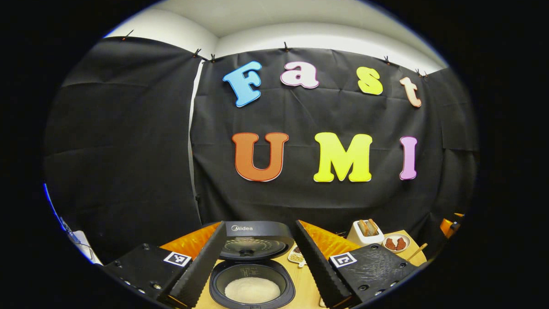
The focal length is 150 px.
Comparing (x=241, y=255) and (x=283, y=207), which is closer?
(x=241, y=255)

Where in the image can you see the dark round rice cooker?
(251, 285)

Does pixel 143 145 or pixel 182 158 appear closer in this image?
pixel 143 145

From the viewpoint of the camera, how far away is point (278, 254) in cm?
30.8

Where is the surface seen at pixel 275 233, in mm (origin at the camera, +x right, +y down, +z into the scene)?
(3, 155, 219)

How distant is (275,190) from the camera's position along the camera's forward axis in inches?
29.69

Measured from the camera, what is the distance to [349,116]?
2.302 feet

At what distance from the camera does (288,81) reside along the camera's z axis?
2.473 ft

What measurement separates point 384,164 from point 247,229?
0.81m

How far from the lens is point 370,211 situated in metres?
0.64

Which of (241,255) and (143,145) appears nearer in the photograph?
(241,255)

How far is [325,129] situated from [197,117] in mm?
757

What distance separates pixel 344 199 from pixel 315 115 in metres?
0.53

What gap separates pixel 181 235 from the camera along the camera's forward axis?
0.62 meters

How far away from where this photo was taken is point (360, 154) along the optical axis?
26.90 inches

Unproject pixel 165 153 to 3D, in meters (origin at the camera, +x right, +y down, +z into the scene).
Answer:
(-0.567, -0.013, 0.611)

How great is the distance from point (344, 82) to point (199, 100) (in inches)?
35.32

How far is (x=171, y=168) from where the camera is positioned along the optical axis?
643 mm
